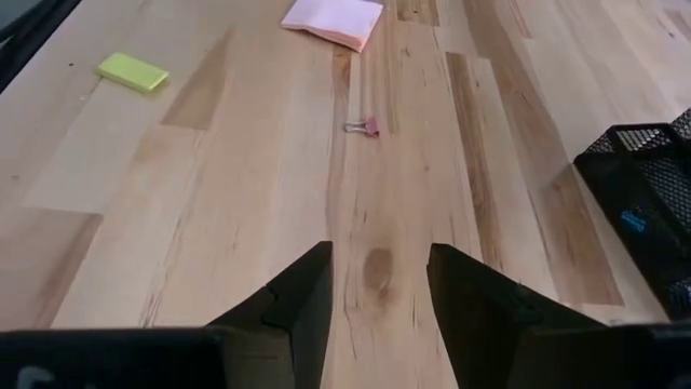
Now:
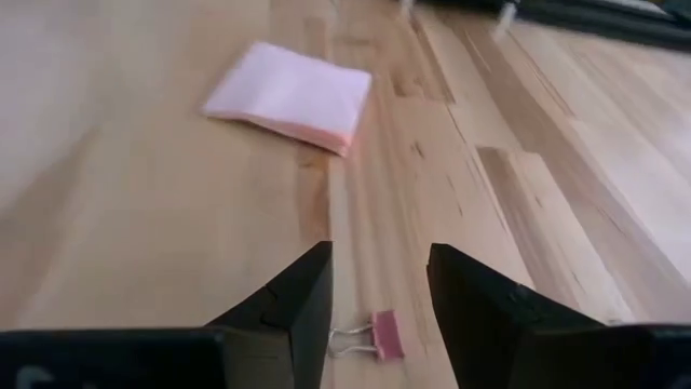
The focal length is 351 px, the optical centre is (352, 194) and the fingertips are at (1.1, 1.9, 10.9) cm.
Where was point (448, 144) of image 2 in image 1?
[427, 50]
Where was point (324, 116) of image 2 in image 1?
[351, 27]
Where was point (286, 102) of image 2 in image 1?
[329, 19]
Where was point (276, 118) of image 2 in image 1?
[323, 28]
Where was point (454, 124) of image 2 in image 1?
[434, 39]
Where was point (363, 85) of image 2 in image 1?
[377, 11]
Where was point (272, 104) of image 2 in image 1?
[320, 20]
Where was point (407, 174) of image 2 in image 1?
[396, 64]
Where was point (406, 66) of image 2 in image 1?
[410, 1]
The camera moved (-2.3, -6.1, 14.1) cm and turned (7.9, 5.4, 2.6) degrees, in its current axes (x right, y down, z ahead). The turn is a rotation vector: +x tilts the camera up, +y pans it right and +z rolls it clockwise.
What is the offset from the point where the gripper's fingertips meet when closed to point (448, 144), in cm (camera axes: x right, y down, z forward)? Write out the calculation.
Same point in image 1: (427, 50)
Lens distortion: small
Without the rotation = (427, 50) rotated by (-7.9, -5.4, -2.6) degrees = (385, 103)
Parallax in x = 385 - 448 = -63 px
Pixels from centre = 385 - 352 = 33 px
Depth = (focal length * move right - pixels from centre * move ahead) / parallax = (351 * (-2.3) - 33 * 14.1) / (-63) = (-807.3 - 465.3) / (-63) = -1272.6 / (-63) = 20.2 cm
Right of the camera = (x - centre x) * depth / focal length = (448 - 352) * 20.2 / 351 = 5.5 cm
Down from the camera = (y - centre y) * depth / focal length = (144 - 194) * 20.2 / 351 = -2.9 cm
From the fingertips = (right, down, depth) - fingertips = (5.5, -2.9, 20.2) - (1.1, 1.9, 10.9) = (4.4, -4.8, 9.3) cm
Between the fingers? no
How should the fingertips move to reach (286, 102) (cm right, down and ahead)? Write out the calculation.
Same point in image 1: (329, 19)
Lens distortion: small
Without the rotation = (329, 19) rotated by (-7.9, -5.4, -2.6) degrees = (291, 76)
Parallax in y = 76 - 102 = -26 px
Pixels from centre = 76 - 194 = -118 px
Depth = (focal length * move down - pixels from centre * move ahead) / parallax = (351 * (-6.1) - (-118) * 14.1) / (-26) = (-2141.1 - (-1663.8)) / (-26) = -477.3 / (-26) = 18.4 cm
Right of the camera = (x - centre x) * depth / focal length = (286 - 352) * 18.4 / 351 = -3.5 cm
Down from the camera = (y - centre y) * depth / focal length = (102 - 194) * 18.4 / 351 = -4.8 cm
From the fingertips = (right, down, depth) - fingertips = (-3.5, -4.8, 18.4) - (1.1, 1.9, 10.9) = (-4.6, -6.7, 7.5) cm
Between the fingers? no
